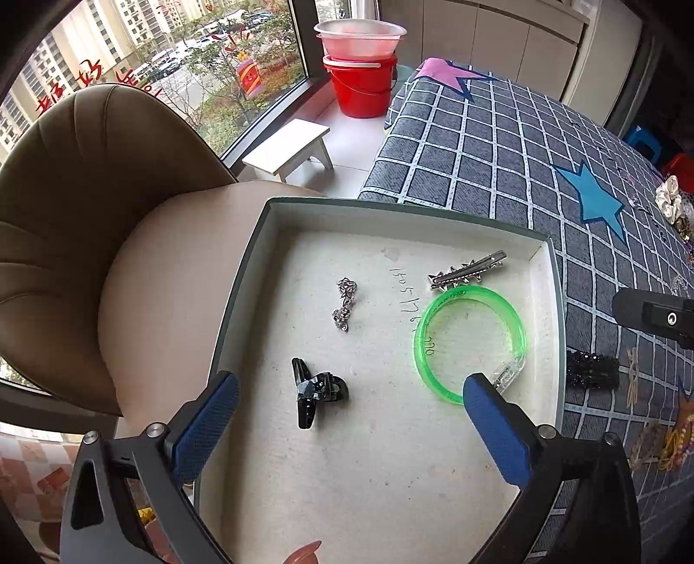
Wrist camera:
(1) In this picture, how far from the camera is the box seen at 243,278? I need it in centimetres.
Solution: Its depth is about 16.2 cm.
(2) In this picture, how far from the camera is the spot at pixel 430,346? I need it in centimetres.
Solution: Its depth is about 16.4 cm.
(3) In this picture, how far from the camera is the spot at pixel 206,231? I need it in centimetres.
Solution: Its depth is about 37.7 cm.
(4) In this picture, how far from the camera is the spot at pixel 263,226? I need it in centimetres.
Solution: Its depth is about 17.5 cm.
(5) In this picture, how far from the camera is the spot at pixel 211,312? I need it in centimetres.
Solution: Its depth is about 32.1 cm.
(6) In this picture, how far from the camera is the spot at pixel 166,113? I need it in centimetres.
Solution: Its depth is about 28.3 cm.
